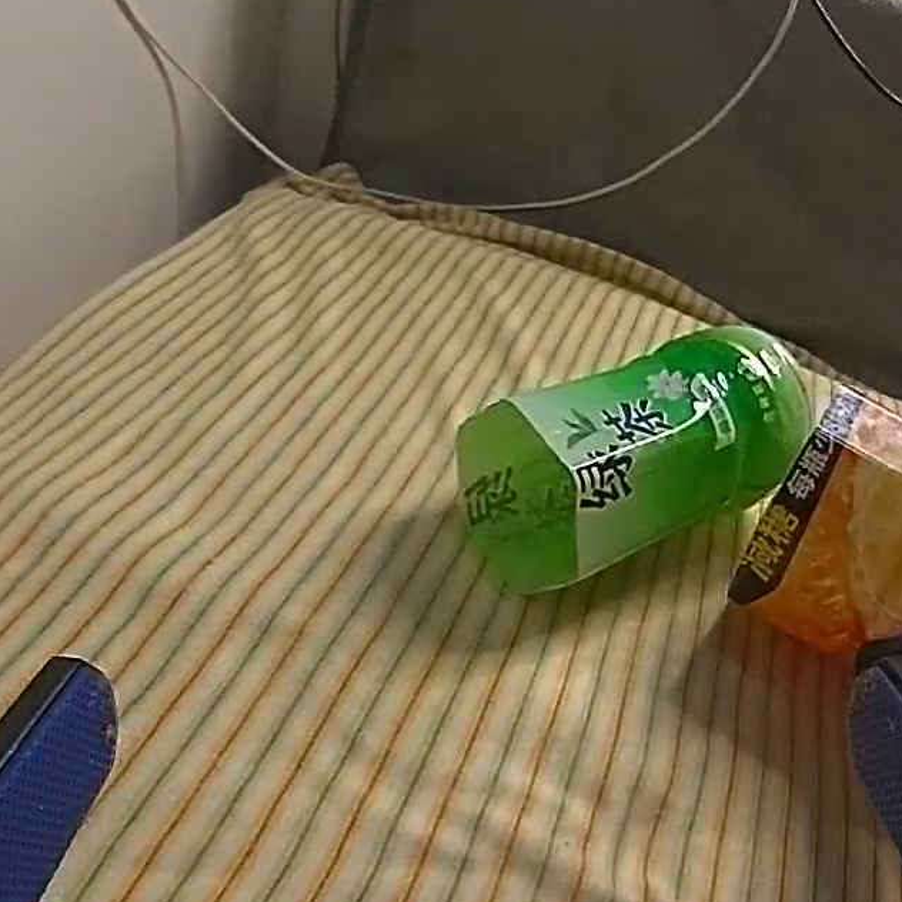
### Between the green cup at (627, 454) and the orange cup at (898, 533), what's the distance?
Approx. 8.1 centimeters

### Find the true width of the green cup at (627, 454).
Approx. 5.5 centimeters

### What's the end-to-end length of the green cup at (627, 454)?
Approx. 12.2 centimeters

